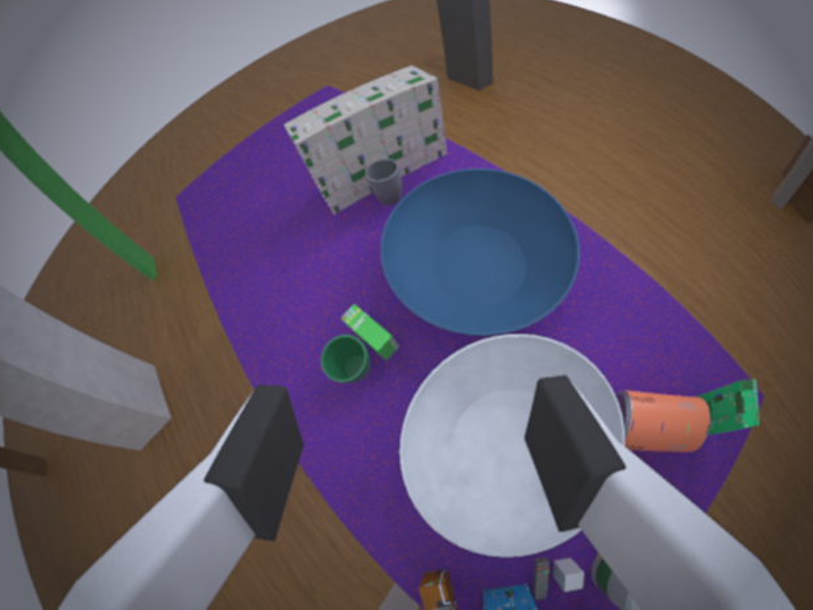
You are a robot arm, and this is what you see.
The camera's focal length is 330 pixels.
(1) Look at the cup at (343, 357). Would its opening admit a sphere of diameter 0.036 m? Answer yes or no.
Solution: Yes.
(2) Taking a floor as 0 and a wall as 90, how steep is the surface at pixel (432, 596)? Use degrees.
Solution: 0
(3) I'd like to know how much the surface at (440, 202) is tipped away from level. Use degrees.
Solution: 46
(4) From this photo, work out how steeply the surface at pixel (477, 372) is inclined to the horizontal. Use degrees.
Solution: 54
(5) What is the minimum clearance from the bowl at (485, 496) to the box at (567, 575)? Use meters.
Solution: 0.055
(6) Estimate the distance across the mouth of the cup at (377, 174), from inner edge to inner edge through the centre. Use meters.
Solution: 0.047
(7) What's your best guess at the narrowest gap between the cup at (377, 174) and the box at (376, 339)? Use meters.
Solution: 0.189
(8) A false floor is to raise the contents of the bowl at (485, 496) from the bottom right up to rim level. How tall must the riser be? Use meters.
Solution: 0.069
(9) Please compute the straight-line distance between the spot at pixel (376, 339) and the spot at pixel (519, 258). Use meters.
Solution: 0.225
